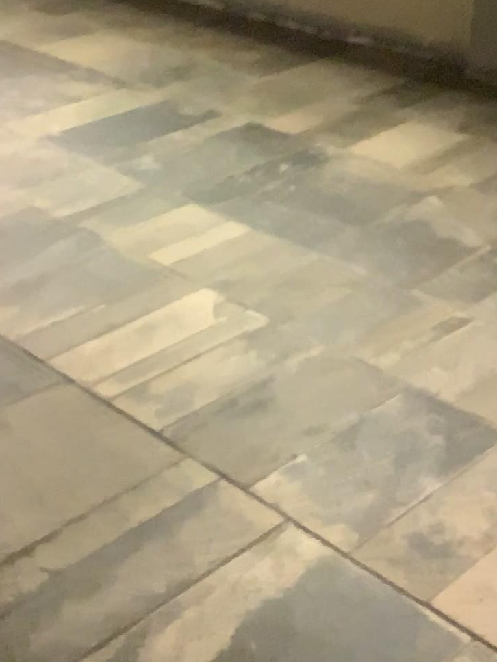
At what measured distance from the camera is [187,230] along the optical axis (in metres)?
2.68

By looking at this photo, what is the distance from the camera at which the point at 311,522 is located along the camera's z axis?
5.74 ft

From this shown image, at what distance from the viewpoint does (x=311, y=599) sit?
5.26 feet

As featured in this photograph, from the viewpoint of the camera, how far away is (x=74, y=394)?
207cm

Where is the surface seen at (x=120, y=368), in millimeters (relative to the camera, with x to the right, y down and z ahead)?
(-250, 74, 2148)

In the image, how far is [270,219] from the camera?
8.95ft

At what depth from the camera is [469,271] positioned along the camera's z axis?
8.19ft

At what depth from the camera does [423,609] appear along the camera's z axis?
1582 millimetres

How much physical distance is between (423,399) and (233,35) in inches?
103

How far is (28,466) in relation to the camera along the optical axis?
1.87m

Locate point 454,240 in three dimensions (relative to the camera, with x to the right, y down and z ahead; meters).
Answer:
(0.49, -0.21, 2.63)

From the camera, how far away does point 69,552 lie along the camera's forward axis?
5.51 ft

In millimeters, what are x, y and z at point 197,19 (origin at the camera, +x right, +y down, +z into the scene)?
(-208, -1275, 4489)
